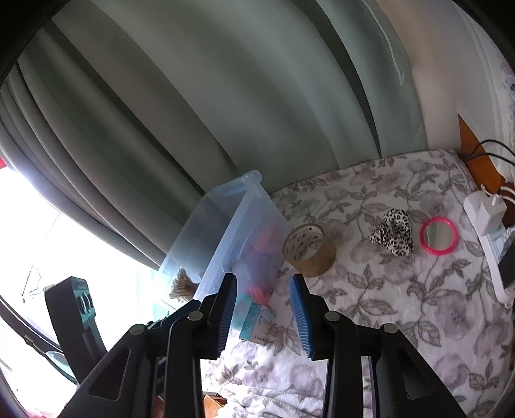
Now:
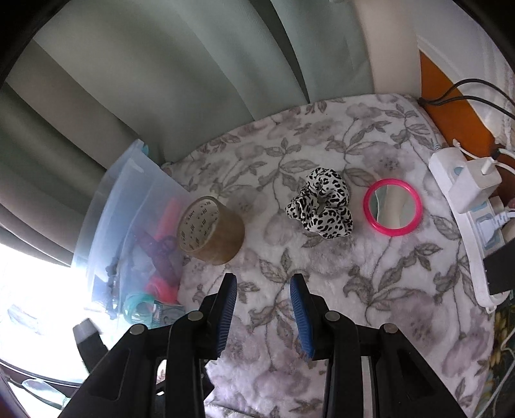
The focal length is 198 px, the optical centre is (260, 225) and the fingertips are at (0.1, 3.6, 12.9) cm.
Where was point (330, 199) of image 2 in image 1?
[400, 229]
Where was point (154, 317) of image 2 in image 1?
[249, 316]
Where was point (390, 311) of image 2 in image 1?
[437, 305]
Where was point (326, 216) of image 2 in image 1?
[398, 239]
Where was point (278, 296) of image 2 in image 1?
[361, 298]
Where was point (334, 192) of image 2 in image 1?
[403, 224]
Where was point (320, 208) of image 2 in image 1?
[394, 235]
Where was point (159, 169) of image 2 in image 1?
[269, 197]
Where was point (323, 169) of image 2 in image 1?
[396, 209]
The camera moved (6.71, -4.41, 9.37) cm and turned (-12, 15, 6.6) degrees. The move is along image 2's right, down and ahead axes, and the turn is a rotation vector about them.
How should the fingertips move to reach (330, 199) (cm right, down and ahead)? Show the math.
In image 1: (400, 229)
Lens distortion: significant, but it mostly cancels in the depth
With the camera's turn undone = (400, 229) rotated by (12, -15, -6.6) degrees = (333, 177)
Disparity in y = 177 - 199 = -22 px
Pixels from centre = 177 - 225 = -48 px
Depth = (focal length * move down - pixels from centre * move ahead) / disparity = (198 * (-4.41) - (-48) * 9.37) / (-22) = (-873.18 - (-449.76)) / (-22) = -423.42 / (-22) = 19.2 cm
Right of the camera ≈ 7.1 cm
Down from the camera ≈ -2.7 cm
From the fingertips = (right, down, depth) - fingertips = (7.1, -2.7, 19.2) - (0.1, 3.6, 12.9) = (7.0, -6.3, 6.3) cm
Would the fingertips close on that exact spot? no
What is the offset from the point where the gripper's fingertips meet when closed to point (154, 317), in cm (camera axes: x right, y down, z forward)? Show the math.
In image 1: (249, 316)
Lens distortion: too large to triangulate
Depth by eye ≈ 24.0 cm
Right of the camera ≈ -15.8 cm
Down from the camera ≈ 13.6 cm
From the fingertips = (right, down, depth) - fingertips = (-15.8, 13.6, 24.0) - (0.1, 3.6, 12.9) = (-15.9, 10.0, 11.1) cm
Would the fingertips close on that exact spot? no
